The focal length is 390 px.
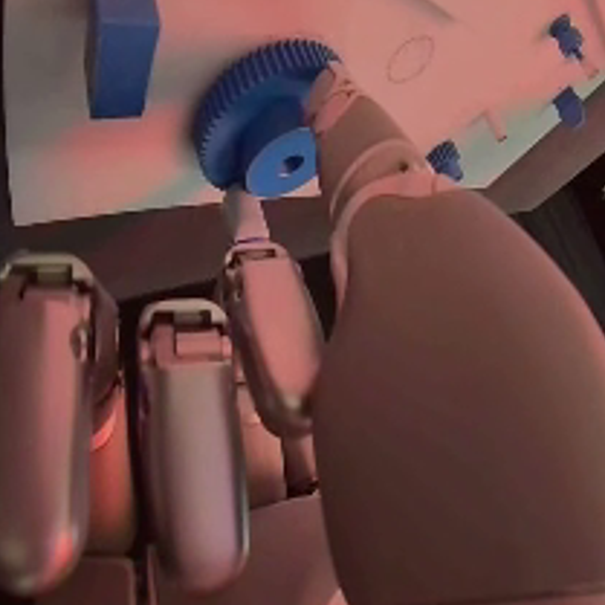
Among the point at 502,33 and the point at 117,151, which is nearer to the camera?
the point at 117,151

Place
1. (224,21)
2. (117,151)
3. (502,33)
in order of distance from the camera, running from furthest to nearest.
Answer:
(502,33) > (117,151) > (224,21)

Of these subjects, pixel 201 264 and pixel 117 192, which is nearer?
pixel 117 192

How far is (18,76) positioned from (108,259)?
10.1 cm

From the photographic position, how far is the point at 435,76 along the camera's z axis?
0.527 feet

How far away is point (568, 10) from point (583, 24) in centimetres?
3.0

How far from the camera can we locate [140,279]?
20.8 centimetres

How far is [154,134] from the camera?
12.3 centimetres

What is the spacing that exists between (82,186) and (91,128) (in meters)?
0.026

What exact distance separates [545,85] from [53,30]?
275 millimetres

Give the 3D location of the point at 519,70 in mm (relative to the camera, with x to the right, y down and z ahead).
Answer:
(124, -107, 185)

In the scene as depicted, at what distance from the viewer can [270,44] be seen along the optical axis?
11.0 centimetres

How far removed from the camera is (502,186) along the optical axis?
1.309ft

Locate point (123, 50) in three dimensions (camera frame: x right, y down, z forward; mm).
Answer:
(-35, -37, 64)

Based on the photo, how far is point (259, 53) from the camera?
11.0 cm

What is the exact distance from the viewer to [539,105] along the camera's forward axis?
0.785ft

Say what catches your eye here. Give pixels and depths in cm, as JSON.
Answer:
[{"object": "gear", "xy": [261, 120], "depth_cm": 11.9}, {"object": "blue block", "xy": [123, 33], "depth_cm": 6.1}]

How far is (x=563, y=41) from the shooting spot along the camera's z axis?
0.154m
